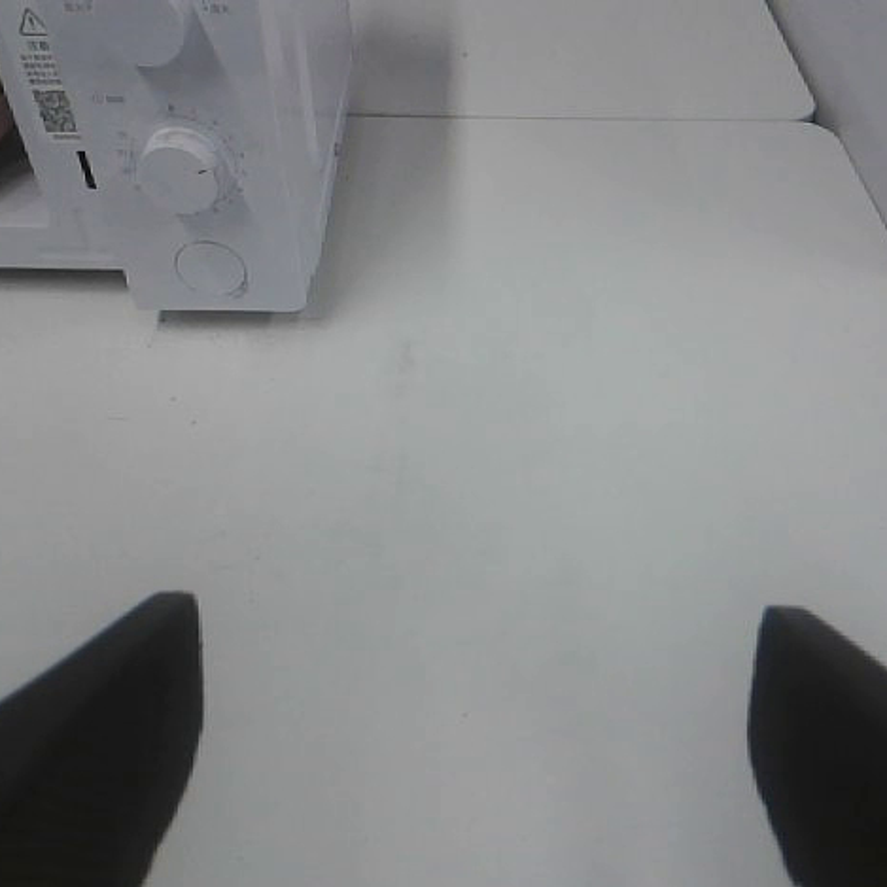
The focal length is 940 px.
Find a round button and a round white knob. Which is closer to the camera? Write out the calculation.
Round button: at (210, 269), depth ≈ 48.8 cm
Round white knob: at (142, 29), depth ≈ 38.4 cm
Comparison: 38.4 < 48.8
Closer: round white knob
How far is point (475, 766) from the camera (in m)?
0.35
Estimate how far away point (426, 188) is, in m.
0.62
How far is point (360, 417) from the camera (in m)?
0.48
